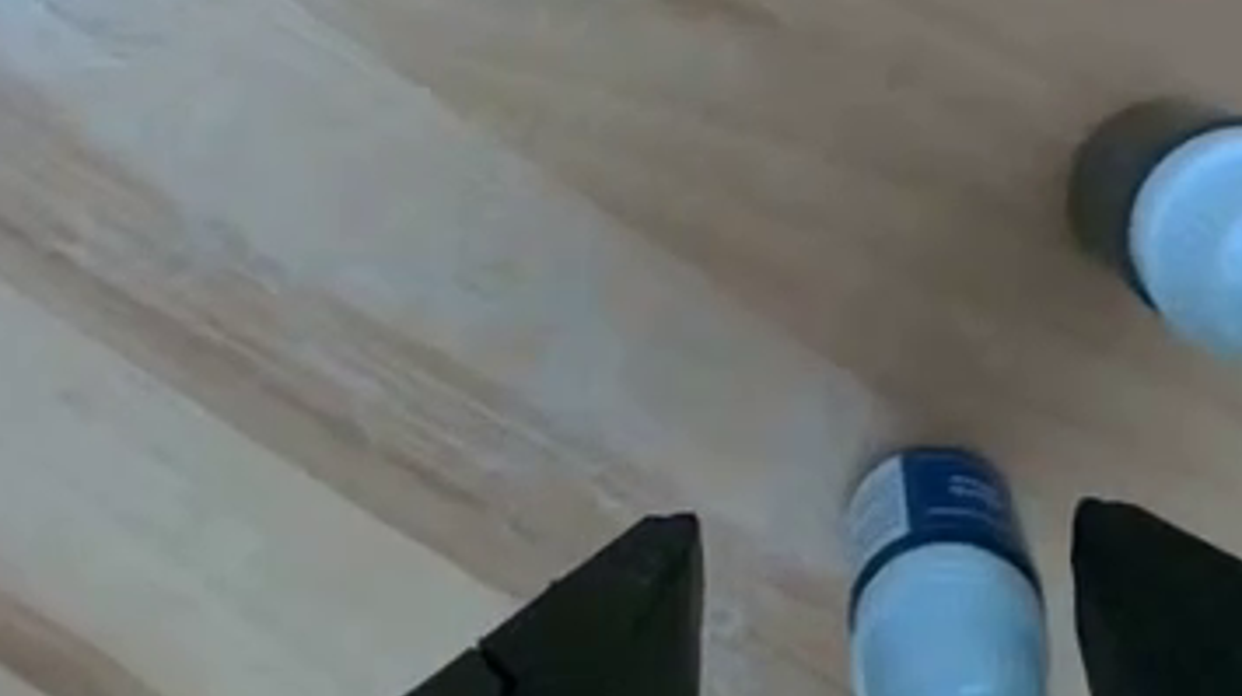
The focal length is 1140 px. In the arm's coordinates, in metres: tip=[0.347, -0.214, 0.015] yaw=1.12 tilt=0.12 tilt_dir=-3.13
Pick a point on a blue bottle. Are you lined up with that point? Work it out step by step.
Blue bottle: pixel (946, 631)
Where the gripper would land: (880, 535)
Error right in the image: about 0.005 m
Error up in the image: about -0.002 m
Image right, in the arm's axes = (cos(yaw), sin(yaw)) = (cos(1.12), sin(1.12)) = (0.436, 0.900)
Image up, in the arm's axes = (-sin(yaw), cos(yaw)) = (-0.900, 0.436)
Move = error right * image right + error up * image up = 0.005 * (0.436, 0.900) + (-0.002) * (-0.900, 0.436) = (0.004, 0.004) m
Target = tip + move = (0.347, -0.214) + (0.004, 0.004) = (0.351, -0.210) m
Distance to move = sqrt(0.004^2 + 0.004^2) = 0.006 m
Lined up (within 0.02 m)? 0.006 < 0.02, so yes
